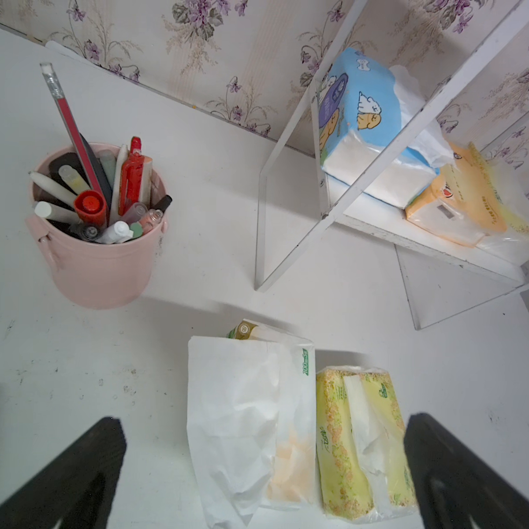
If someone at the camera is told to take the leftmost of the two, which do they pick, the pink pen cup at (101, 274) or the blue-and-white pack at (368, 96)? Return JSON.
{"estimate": "the pink pen cup"}
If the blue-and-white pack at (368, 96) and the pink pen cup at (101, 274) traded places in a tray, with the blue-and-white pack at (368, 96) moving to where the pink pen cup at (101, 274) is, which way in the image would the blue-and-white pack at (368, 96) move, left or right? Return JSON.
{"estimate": "left"}
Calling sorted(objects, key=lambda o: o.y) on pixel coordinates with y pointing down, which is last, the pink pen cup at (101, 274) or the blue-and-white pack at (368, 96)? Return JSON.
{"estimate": "the pink pen cup"}
